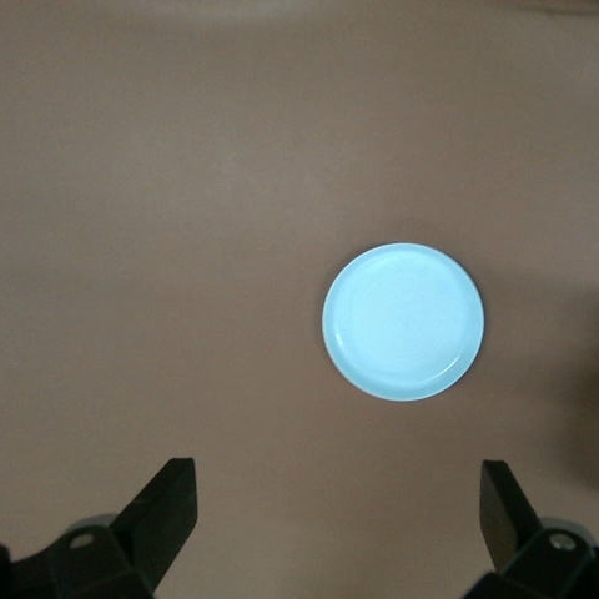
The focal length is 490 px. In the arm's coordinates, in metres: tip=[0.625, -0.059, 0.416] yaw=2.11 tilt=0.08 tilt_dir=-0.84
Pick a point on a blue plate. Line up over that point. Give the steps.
Blue plate: at (404, 308)
Going straight down, the gripper lands at: (388, 320)
Error right in the image: about 0.019 m
Error up in the image: about 0.014 m
Image right, in the arm's axes = (cos(yaw), sin(yaw)) = (cos(2.11), sin(2.11)) = (-0.513, 0.858)
Image up, in the arm's axes = (-sin(yaw), cos(yaw)) = (-0.858, -0.513)
Move = error right * image right + error up * image up = 0.019 * (-0.513, 0.858) + 0.014 * (-0.858, -0.513) = (-0.022, 0.009) m
Goal = tip + move = (0.625, -0.059) + (-0.022, 0.009) = (0.603, -0.050) m
Length of the move = sqrt((-0.022)^2 + 0.009^2) = 0.024 m
Lined up before moving (within 0.02 m)? 0.024 >= 0.02, so no
